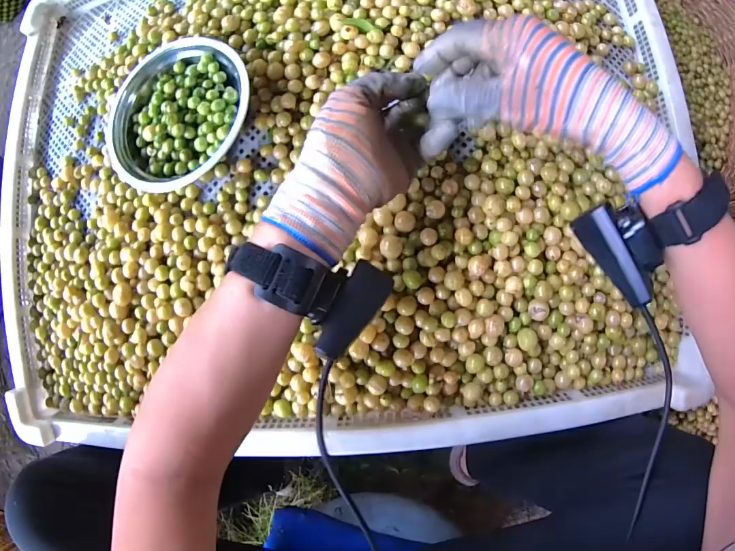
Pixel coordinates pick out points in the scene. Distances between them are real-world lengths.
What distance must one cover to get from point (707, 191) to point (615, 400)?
24.9 cm

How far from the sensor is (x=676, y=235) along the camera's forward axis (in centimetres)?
19.9

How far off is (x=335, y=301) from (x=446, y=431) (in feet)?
0.537

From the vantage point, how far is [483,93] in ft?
0.746

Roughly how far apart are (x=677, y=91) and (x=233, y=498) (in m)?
0.891

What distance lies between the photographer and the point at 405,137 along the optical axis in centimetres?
31.3

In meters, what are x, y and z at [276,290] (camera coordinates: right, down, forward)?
(-0.054, 0.009, 0.244)

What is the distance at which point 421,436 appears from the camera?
34.6 cm

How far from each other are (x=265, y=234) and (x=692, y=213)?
25.8 cm

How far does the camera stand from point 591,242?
0.235 meters

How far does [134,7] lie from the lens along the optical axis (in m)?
0.403

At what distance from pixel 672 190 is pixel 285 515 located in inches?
21.76

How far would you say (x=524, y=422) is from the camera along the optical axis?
13.63 inches

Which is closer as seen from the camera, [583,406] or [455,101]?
[455,101]

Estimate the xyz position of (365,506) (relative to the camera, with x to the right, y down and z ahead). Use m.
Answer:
(-0.007, 0.311, 0.506)

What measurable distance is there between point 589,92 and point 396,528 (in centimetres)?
54.7

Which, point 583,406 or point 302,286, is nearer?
point 302,286

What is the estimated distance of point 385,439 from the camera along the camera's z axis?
1.145ft

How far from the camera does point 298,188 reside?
0.851 feet

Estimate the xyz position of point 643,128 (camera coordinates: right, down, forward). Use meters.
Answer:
(0.151, -0.084, 0.185)
